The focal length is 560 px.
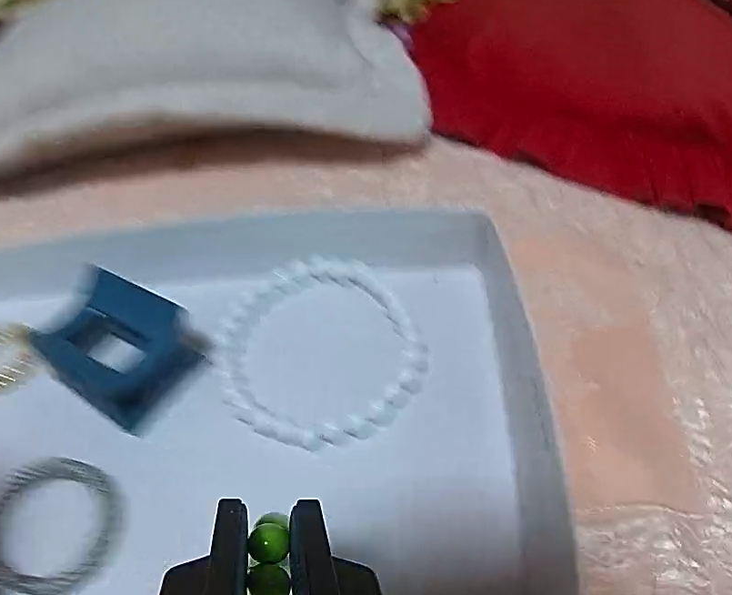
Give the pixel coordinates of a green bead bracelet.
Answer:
(269, 594)

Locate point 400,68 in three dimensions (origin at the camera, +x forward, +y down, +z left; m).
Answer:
(0.307, -0.132, -0.024)

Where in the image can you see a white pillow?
(157, 75)

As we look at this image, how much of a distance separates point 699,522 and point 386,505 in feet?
0.398

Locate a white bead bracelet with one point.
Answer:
[328,367]

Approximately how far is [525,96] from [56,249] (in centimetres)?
29.3

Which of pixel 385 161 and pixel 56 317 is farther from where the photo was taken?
pixel 385 161

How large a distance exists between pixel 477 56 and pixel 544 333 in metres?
0.222

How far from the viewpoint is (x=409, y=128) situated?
0.301m

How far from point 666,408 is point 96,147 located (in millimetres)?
357

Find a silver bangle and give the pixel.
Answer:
[59,528]

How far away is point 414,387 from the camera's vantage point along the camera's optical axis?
0.714 feet

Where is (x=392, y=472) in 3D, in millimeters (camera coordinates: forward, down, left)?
(192, 61, -10)

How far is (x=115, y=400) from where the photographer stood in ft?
0.636

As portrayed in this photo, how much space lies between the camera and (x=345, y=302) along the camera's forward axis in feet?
0.824

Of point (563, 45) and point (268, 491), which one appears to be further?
point (563, 45)

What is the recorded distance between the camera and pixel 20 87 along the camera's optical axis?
309 millimetres

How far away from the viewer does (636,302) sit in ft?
0.810

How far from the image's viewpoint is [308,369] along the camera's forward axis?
22.5cm

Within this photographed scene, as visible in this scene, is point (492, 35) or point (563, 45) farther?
point (492, 35)

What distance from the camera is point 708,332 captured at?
9.19 inches

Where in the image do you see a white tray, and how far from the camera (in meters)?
[512,321], 0.215 meters
